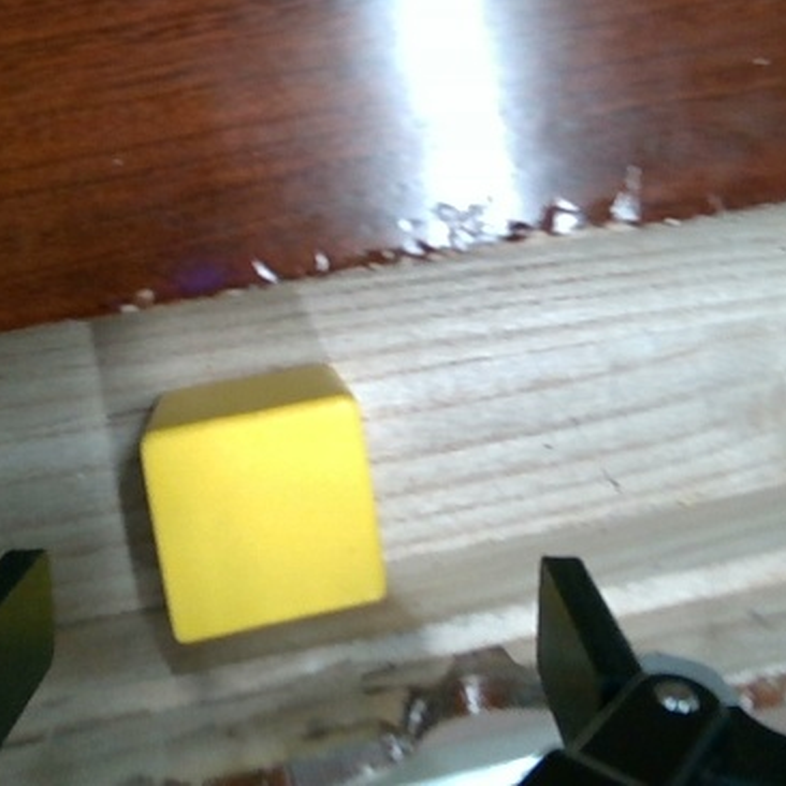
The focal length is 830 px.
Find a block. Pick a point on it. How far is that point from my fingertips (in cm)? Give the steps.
Where the fingertips would meet: at (302, 576), depth ≈ 16.4 cm
Block: at (254, 462), depth ≈ 18.4 cm
Ahead = object depth - fingertip depth = 18.4 - 16.4 = 2.0 cm
Right of the fingertips ≈ -1.2 cm
Down from the fingertips ≈ -1.8 cm
Distance = sqrt(ahead^2 + right^2 + down^2) = sqrt(2.0^2 + (-1.2)^2 + (-1.8)^2) = 2.9 cm
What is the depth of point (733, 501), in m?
0.251
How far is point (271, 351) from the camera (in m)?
0.231
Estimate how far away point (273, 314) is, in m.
0.231
